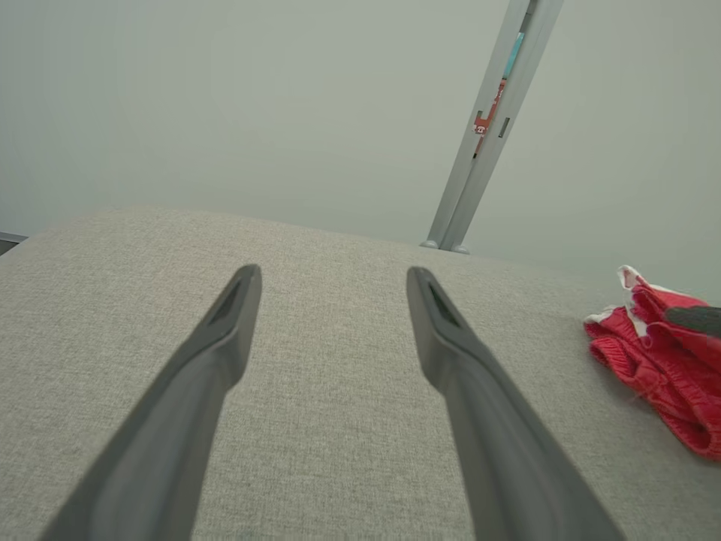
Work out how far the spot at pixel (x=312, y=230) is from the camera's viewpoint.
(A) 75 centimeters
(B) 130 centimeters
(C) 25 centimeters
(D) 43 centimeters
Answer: D
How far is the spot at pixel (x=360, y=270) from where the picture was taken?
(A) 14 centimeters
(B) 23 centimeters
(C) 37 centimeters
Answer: C
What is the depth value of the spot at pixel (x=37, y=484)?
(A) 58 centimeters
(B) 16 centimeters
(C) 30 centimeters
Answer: B
